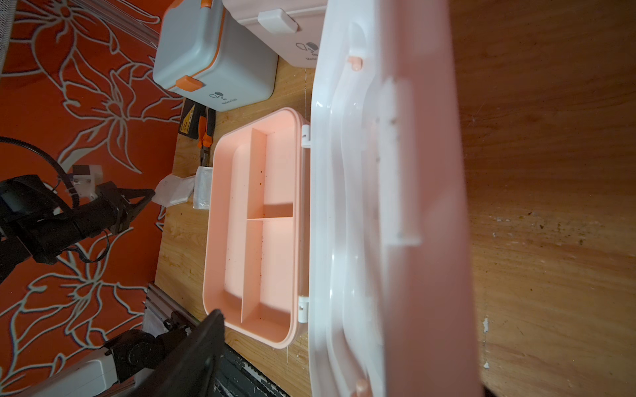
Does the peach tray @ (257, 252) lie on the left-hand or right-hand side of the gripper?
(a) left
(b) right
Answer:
a
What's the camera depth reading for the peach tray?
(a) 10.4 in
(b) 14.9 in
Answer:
a
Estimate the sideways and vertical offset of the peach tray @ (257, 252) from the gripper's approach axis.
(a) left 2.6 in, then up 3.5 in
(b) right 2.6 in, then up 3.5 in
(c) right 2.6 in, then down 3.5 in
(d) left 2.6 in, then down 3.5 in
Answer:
d
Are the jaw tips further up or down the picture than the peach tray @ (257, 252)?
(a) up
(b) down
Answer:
b
